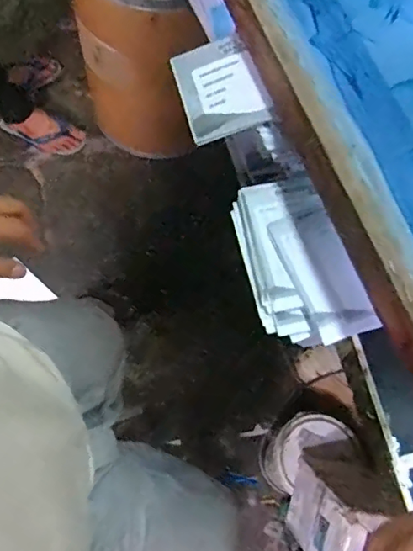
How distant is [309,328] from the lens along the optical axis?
0.46 meters

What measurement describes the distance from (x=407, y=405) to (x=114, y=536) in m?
0.32

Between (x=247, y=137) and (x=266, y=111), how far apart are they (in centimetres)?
7.5

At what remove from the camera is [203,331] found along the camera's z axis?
1.26 m

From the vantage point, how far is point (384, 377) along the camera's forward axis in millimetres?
573

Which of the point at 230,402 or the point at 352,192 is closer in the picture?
the point at 352,192

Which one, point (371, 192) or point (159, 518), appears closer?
point (371, 192)

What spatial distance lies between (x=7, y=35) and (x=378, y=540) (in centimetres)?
149.9

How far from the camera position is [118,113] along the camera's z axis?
1298 millimetres

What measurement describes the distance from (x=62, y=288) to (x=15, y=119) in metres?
0.46

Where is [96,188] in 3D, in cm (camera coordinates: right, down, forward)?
(-28.4, -22.5, 133.9)

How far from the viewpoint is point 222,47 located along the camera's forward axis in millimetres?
515

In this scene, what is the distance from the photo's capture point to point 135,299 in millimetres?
1263

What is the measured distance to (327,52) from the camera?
45.4 cm

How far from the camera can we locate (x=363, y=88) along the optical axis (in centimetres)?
44.2

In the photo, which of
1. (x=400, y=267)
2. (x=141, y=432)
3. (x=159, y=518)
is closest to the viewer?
(x=400, y=267)

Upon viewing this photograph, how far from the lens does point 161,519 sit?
1.839 ft

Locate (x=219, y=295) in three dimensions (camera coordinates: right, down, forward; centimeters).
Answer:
(3.2, 4.9, 126.5)

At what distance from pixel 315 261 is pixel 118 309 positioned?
0.85m

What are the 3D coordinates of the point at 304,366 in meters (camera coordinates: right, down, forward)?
(0.220, 0.206, 1.193)

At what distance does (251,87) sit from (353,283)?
20.2 centimetres

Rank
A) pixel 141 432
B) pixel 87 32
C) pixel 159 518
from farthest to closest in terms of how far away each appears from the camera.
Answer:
pixel 141 432, pixel 87 32, pixel 159 518

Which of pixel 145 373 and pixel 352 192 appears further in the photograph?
pixel 145 373
